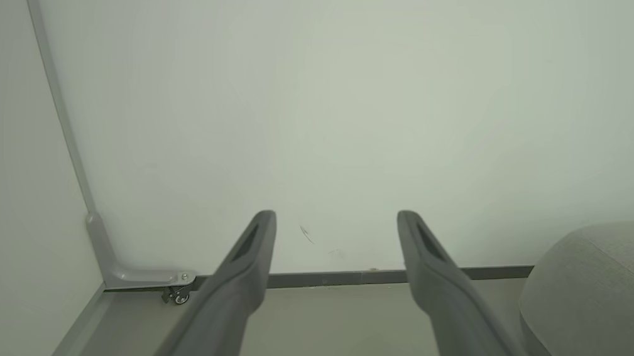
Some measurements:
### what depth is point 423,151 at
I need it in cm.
Its depth is about 76.0 cm.

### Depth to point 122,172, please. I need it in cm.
About 76.9 cm from the camera.

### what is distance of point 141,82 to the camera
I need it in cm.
I'd estimate 70.1 cm.

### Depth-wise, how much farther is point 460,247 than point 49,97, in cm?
The gap is 20.7 cm.

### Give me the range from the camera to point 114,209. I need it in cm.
Point 114,209 sits about 80.3 cm away.

